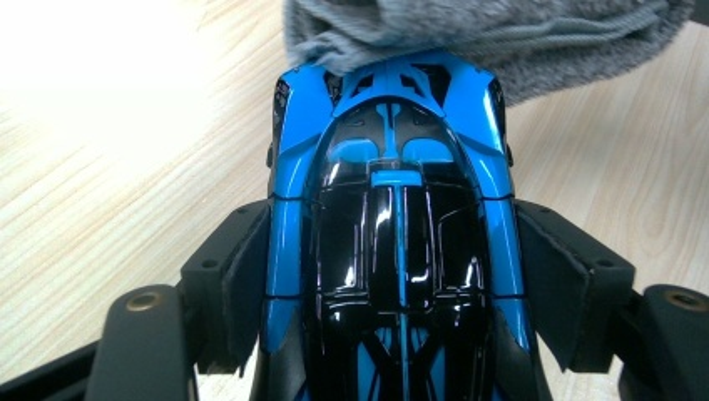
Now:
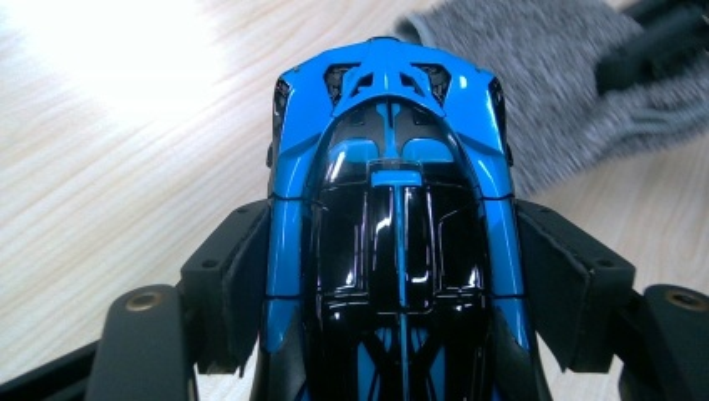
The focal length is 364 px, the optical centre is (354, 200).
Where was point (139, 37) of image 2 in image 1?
[84, 49]
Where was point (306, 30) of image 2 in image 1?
[259, 31]
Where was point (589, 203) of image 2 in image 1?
[554, 185]
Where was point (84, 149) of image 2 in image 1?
[25, 169]
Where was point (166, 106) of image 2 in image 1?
[113, 118]
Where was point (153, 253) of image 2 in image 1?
[99, 271]
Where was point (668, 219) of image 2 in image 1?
[634, 196]
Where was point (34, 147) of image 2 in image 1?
out of view
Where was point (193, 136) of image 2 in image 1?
[141, 147]
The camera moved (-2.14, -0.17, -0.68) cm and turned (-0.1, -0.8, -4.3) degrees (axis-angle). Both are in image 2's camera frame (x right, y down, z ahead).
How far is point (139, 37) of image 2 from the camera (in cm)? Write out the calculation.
Match in image 1: (84, 49)
Lens distortion: small
Corrected for the turn = (84, 49) rotated by (0.1, 0.8, 4.3) degrees = (104, 30)
Shift in x = 104 - 139 = -35 px
Pixels from centre = 104 - 354 = -250 px
Depth = (focal length * move right - pixels from centre * move ahead) / shift = (364 * (-2.14) - (-250) * (-0.68)) / (-35) = (-778.96 - 170) / (-35) = -948.96 / (-35) = 27.1 cm
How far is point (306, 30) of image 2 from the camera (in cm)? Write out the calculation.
Match in image 1: (259, 31)
Lens distortion: small
Corrected for the turn = (259, 31) rotated by (0.1, 0.8, 4.3) degrees = (277, 24)
Shift in x = 277 - 306 = -29 px
Pixels from centre = 277 - 354 = -77 px
Depth = (focal length * move right - pixels from centre * move ahead) / shift = (364 * (-2.14) - (-77) * (-0.68)) / (-29) = (-778.96 - 52.36) / (-29) = -831.32 / (-29) = 28.7 cm
